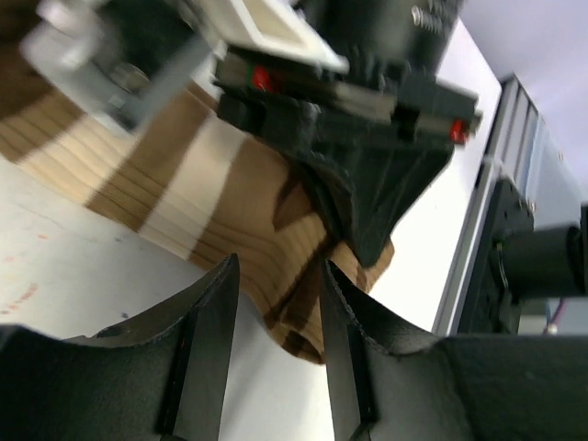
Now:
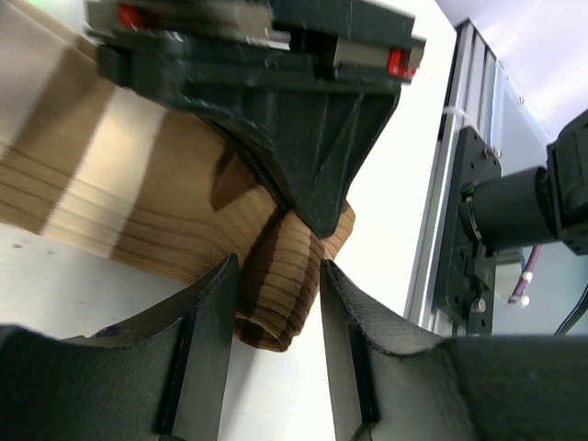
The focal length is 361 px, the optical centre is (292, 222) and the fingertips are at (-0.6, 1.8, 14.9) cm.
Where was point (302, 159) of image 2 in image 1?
[365, 200]
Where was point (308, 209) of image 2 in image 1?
[360, 242]
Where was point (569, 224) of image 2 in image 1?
out of view
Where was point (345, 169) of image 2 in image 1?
[395, 210]
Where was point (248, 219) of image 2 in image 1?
[302, 241]
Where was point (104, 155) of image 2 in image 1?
[191, 173]
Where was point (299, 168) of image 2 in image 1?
[362, 207]
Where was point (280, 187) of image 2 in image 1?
[342, 221]
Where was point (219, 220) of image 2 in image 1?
[278, 239]
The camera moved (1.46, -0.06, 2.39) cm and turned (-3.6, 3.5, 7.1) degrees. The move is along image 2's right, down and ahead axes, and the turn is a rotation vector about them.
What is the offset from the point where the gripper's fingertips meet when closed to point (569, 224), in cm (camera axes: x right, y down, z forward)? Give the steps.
Match in image 1: out of view, so can't triangulate
Depth by eye ≈ 24.0 cm
Right of the camera ≈ 18.7 cm
Down from the camera ≈ 0.1 cm
From the fingertips = (right, down, depth) - fingertips = (18.7, 0.1, 24.0) - (-0.6, 1.8, 14.9) = (19.3, -1.7, 9.1) cm
Between the fingers? no
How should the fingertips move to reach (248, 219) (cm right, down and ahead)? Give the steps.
Match in image 1: (302, 241)
Lens distortion: small
Without the rotation = (302, 241) rotated by (3.6, -3.5, -7.1) degrees = (281, 218)
Shift in x = 281 - 248 = 33 px
Pixels from centre = 281 - 292 = -11 px
Depth = (focal length * move right - pixels from centre * move ahead) / shift = (361 * 1.46 - (-11) * 2.39) / 33 = (527.06 - (-26.29)) / 33 = 553.35 / 33 = 16.8 cm
Right of the camera = (x - centre x) * depth / focal length = (248 - 292) * 16.8 / 361 = -2.0 cm
Down from the camera = (y - centre y) * depth / focal length = (219 - 222) * 16.8 / 361 = -0.1 cm
From the fingertips = (right, down, depth) - fingertips = (-2.0, -0.1, 16.8) - (-0.6, 1.8, 14.9) = (-1.4, -1.9, 1.9) cm
Between the fingers? no
